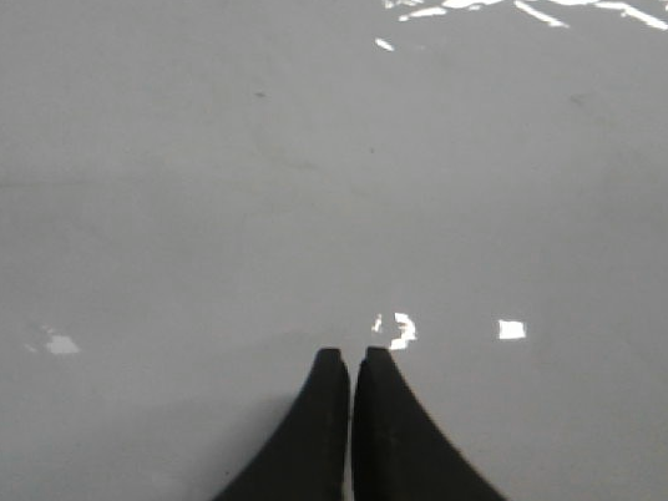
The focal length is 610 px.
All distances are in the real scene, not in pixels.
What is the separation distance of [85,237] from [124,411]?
4.3 centimetres

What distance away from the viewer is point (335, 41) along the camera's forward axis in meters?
0.154

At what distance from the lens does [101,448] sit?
14.9 centimetres

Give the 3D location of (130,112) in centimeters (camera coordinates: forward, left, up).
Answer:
(15.4, 5.1, 3.5)

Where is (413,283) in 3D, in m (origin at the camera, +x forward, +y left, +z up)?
(0.150, -0.019, -0.008)

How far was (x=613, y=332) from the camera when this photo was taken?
0.489 ft

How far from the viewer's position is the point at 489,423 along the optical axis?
148mm

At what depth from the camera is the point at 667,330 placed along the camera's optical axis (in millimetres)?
149

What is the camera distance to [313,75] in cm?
15.4

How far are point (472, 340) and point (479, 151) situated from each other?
0.153ft

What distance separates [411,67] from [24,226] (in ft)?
0.340

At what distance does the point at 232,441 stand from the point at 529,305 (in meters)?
0.078

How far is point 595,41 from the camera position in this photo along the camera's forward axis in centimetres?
15.2

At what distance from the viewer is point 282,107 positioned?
153 mm

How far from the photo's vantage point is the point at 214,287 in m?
0.152

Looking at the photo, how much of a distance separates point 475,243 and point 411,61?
0.159 ft

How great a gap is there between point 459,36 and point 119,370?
0.117 metres

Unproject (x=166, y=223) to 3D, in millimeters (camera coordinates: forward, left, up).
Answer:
(153, 41, 7)
